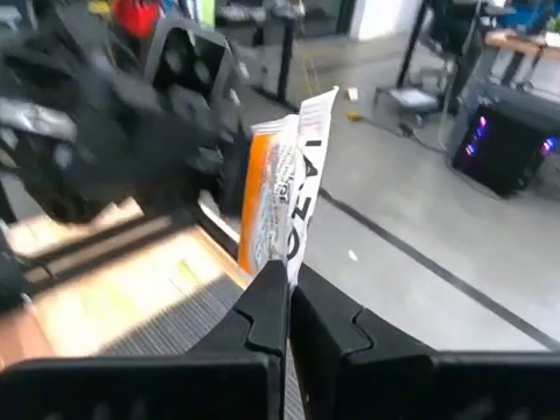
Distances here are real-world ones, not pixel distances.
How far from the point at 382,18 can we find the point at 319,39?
0.861 m

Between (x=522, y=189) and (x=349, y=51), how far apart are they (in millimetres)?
3014

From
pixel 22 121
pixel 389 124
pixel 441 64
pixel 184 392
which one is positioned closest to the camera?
pixel 184 392

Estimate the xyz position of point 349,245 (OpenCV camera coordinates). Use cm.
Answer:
(35.7, 18.6, 201.0)

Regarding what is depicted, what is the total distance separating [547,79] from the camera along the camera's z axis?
8.394 feet

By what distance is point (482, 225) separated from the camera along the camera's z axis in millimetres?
2264

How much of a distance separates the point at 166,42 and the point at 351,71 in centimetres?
432.7

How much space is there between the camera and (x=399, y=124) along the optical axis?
128.54 inches

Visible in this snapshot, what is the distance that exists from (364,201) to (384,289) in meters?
0.693

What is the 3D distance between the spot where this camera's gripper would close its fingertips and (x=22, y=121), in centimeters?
15.0

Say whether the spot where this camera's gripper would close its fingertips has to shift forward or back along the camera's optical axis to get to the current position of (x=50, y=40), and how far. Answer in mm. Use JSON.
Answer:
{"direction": "forward", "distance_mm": 119}

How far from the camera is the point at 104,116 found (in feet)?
0.565

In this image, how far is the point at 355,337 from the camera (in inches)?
2.52

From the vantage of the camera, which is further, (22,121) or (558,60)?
(558,60)

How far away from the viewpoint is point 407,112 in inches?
134.82

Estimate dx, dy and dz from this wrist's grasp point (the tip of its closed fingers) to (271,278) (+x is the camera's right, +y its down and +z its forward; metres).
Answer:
(-0.005, -0.002, -0.018)

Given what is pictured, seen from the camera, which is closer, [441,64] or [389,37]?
[441,64]

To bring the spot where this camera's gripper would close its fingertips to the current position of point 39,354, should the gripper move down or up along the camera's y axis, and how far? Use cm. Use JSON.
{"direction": "down", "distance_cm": 17.6}

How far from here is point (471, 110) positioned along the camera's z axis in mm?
2649

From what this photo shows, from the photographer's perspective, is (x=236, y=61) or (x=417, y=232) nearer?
(x=236, y=61)

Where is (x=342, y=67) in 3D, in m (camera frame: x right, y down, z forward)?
(0.690, -1.602, 4.299)

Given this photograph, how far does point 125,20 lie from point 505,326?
8.222 ft

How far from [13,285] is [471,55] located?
3.149 metres

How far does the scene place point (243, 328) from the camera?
0.217ft

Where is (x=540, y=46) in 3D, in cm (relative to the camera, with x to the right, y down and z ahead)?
(151.4, -95.6, 230.7)

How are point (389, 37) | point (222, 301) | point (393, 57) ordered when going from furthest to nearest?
point (389, 37), point (393, 57), point (222, 301)

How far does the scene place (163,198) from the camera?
0.222m
